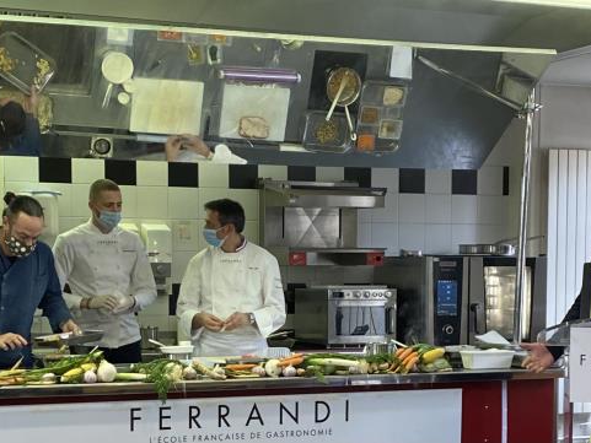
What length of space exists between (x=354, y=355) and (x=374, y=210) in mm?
2845

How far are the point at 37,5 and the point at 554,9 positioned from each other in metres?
2.58

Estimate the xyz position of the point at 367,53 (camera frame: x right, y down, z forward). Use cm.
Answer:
(35, -81, 395)

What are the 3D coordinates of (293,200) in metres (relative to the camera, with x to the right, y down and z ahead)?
(-0.02, -0.14, 5.72)

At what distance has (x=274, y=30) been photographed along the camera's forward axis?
4052 mm

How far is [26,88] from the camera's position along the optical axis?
3609 mm

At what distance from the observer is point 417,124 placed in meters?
4.29

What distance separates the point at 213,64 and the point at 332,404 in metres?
1.62

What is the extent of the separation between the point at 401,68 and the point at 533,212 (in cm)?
358

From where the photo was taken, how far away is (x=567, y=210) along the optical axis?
23.4 feet

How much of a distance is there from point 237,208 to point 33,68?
1.69m

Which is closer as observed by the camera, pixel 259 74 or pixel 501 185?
pixel 259 74

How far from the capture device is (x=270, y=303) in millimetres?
4951

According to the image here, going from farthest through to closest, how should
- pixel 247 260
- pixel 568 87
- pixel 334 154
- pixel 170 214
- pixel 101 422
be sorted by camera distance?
pixel 568 87 > pixel 170 214 > pixel 247 260 > pixel 334 154 > pixel 101 422

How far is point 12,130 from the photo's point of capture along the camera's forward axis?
12.2ft

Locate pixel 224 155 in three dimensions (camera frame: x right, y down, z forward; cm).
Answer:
(-34, -32, 400)

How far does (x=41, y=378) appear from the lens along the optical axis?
342cm

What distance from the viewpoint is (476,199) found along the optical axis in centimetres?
697

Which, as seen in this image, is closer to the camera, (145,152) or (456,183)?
(145,152)

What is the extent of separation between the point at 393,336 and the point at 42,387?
3247 mm

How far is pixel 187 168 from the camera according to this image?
20.1ft

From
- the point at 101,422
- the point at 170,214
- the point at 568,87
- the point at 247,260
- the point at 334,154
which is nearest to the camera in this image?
the point at 101,422

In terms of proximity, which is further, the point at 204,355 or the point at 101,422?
the point at 204,355
